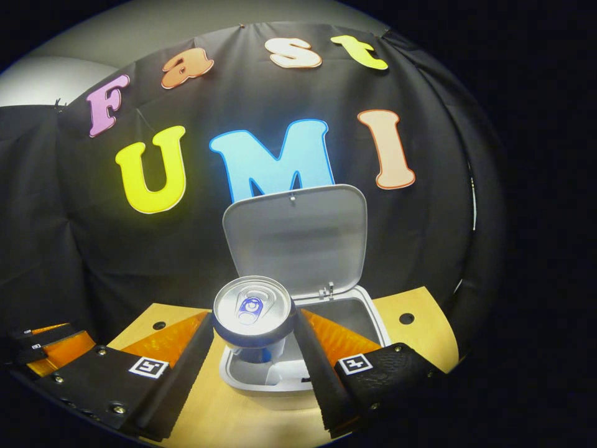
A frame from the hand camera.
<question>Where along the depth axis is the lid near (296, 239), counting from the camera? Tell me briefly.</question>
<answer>From the lens, the lid near (296, 239) is about 27.5 centimetres away.</answer>
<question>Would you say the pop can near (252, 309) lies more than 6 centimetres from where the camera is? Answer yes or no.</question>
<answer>yes</answer>
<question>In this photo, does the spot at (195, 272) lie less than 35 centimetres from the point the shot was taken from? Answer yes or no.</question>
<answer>no</answer>
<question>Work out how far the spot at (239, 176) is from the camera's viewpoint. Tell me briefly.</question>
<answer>Relative to the camera, the spot at (239, 176) sits at a depth of 52.6 centimetres.</answer>
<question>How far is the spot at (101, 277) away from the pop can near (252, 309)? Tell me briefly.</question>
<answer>Straight-line distance, the spot at (101, 277) to the pop can near (252, 309): 95.6 centimetres.</answer>
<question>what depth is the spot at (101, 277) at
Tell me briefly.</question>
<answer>The estimated depth of the spot at (101, 277) from the camera is 53.4 centimetres.</answer>
